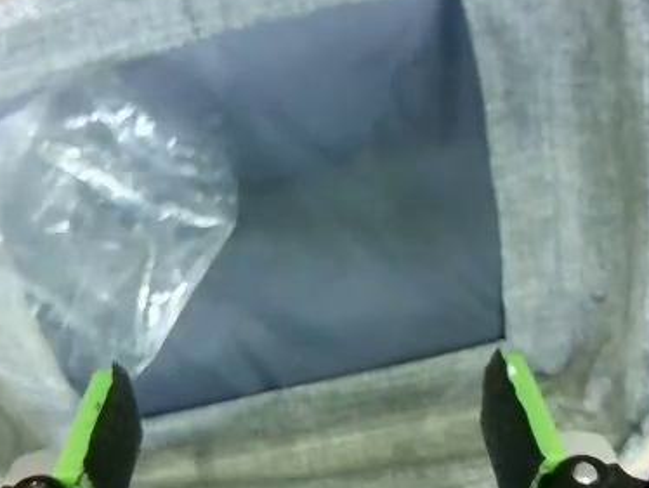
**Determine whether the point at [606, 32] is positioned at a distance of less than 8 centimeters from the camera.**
No.

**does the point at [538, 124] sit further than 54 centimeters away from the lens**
No.

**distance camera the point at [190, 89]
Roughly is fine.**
22 centimeters.

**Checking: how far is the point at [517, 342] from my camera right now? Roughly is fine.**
28 centimeters.

